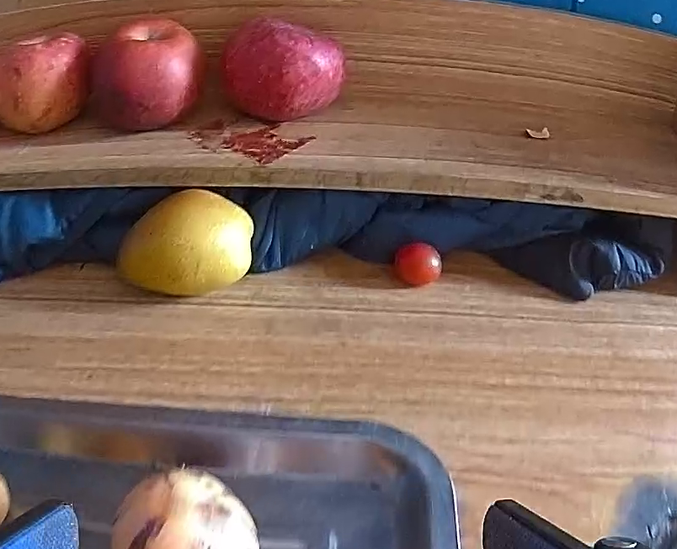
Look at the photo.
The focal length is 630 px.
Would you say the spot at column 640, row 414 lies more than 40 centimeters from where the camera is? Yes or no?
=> no
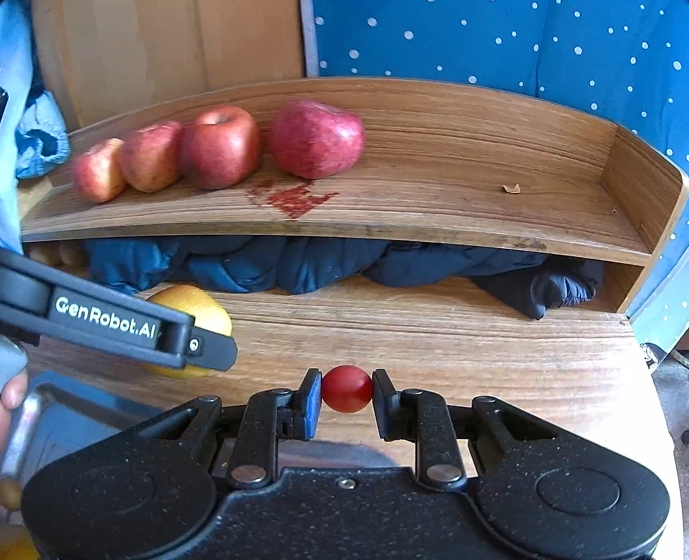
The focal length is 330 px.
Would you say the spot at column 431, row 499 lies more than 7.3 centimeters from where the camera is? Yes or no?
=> no
